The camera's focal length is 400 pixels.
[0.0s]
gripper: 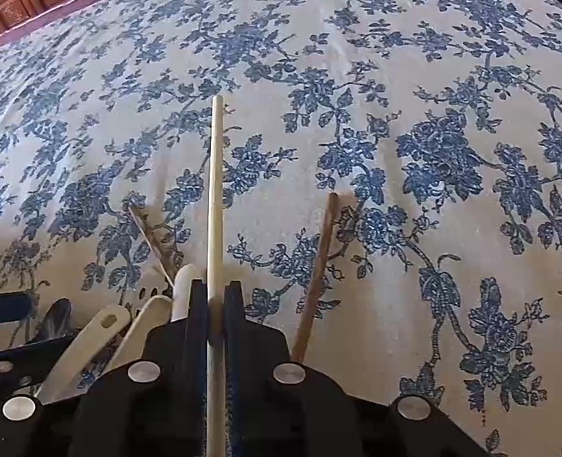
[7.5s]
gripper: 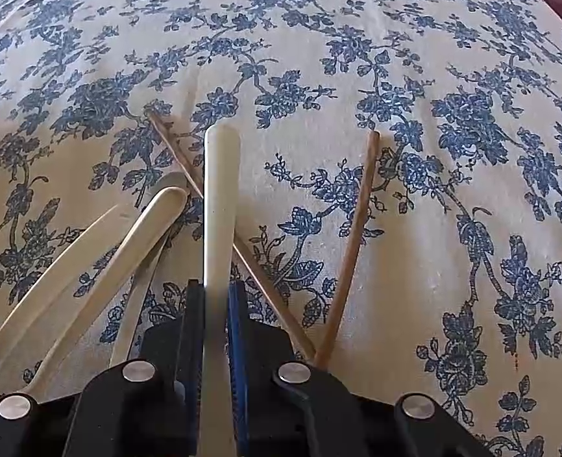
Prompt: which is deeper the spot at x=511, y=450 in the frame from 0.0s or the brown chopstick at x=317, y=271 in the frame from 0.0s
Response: the brown chopstick at x=317, y=271 in the frame from 0.0s

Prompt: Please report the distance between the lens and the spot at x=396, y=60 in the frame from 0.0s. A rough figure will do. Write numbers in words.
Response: twenty-seven centimetres

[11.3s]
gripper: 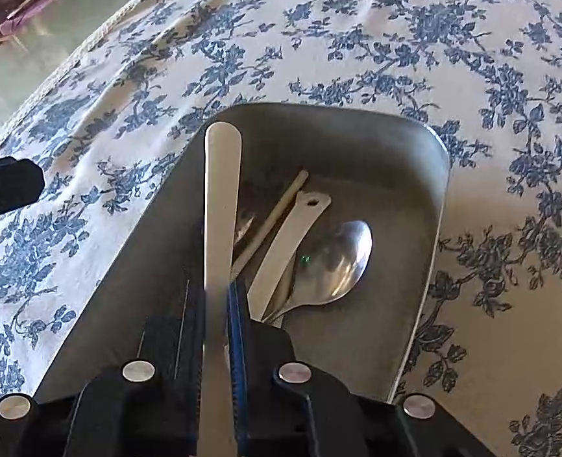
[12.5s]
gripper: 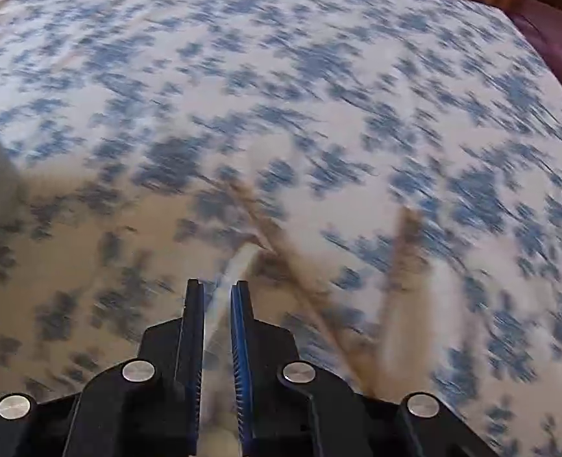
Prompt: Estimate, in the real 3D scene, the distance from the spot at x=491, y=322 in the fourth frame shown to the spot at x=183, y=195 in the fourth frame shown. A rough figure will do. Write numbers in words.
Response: twenty-two centimetres

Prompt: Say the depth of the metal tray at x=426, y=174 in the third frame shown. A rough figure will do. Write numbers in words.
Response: eighteen centimetres

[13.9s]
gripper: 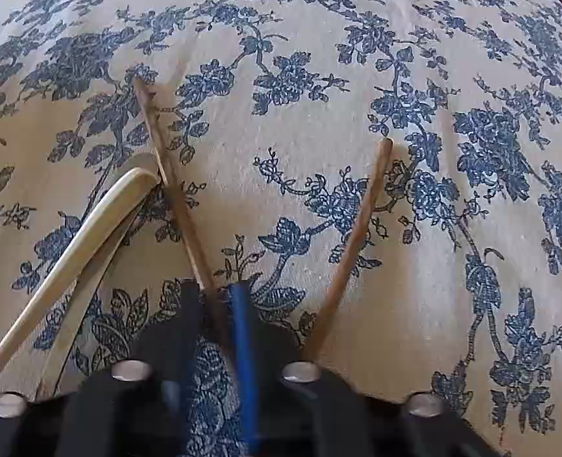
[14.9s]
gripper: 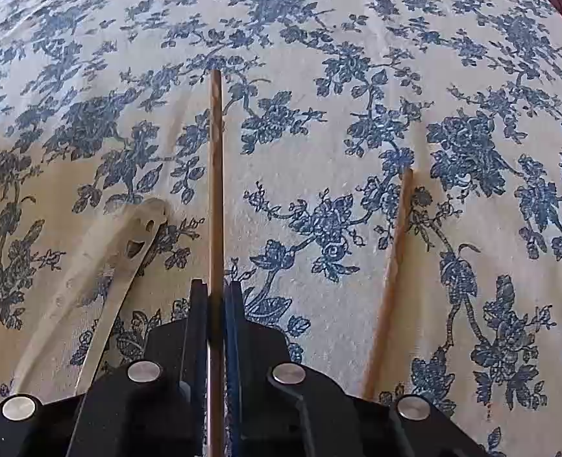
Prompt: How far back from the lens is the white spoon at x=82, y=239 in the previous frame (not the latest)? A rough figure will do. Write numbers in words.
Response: thirteen centimetres

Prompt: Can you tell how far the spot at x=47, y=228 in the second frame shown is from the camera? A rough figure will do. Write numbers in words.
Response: seventeen centimetres

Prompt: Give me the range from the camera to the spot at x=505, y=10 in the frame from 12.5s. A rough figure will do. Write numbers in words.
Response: sixty-one centimetres

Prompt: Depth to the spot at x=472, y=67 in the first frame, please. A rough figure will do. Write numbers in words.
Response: twenty-five centimetres

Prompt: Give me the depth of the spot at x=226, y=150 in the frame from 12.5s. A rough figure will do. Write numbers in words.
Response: twenty-nine centimetres

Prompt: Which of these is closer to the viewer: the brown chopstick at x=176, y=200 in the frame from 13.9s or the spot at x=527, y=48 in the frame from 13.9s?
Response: the brown chopstick at x=176, y=200 in the frame from 13.9s

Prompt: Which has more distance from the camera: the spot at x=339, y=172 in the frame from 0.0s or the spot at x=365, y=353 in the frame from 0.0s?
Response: the spot at x=339, y=172 in the frame from 0.0s

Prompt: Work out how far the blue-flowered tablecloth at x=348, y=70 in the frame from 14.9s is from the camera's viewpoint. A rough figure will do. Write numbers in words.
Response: twenty-five centimetres

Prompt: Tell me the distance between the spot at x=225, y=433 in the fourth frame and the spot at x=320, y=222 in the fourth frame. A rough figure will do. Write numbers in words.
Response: fourteen centimetres

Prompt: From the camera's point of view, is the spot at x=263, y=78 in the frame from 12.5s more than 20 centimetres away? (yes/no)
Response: yes

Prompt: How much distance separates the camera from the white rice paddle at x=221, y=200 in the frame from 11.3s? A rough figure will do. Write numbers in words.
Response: fourteen centimetres

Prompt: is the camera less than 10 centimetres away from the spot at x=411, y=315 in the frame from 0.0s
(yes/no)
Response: no

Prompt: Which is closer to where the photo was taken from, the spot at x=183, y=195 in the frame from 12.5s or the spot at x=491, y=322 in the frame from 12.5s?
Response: the spot at x=491, y=322 in the frame from 12.5s

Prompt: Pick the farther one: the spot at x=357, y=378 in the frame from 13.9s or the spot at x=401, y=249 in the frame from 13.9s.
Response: the spot at x=401, y=249 in the frame from 13.9s

